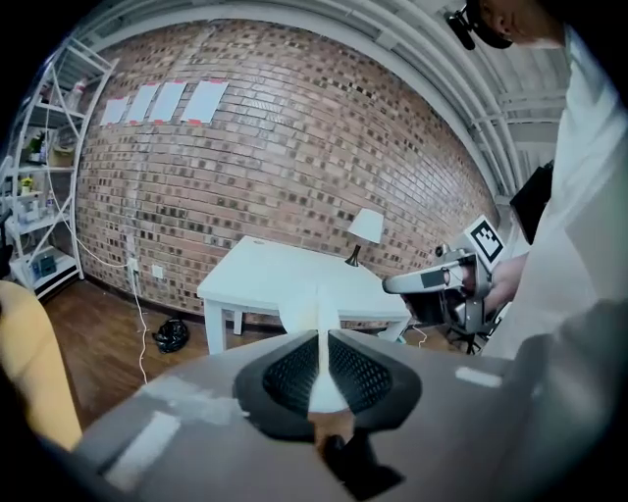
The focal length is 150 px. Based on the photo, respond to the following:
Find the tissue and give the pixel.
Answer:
(320, 338)

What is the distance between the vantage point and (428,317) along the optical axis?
0.195 meters

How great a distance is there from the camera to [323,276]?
24.85 inches

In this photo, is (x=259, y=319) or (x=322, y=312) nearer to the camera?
(x=322, y=312)

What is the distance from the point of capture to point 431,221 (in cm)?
120.0

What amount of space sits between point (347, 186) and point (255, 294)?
85.5cm

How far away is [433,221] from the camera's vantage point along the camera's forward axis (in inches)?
47.50

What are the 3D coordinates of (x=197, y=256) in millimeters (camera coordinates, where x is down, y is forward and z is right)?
(-2, 794, -774)

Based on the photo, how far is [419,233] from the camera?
47.37 inches

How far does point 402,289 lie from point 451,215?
70.79 inches

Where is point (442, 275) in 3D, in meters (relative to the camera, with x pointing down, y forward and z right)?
(0.023, 0.157, 0.157)

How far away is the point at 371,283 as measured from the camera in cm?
71.9

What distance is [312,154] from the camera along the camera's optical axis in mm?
783

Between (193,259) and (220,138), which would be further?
(193,259)

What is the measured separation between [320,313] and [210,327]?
0.428 metres

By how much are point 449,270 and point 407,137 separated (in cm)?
131.0

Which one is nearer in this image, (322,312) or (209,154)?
(322,312)

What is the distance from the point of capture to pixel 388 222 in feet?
3.521
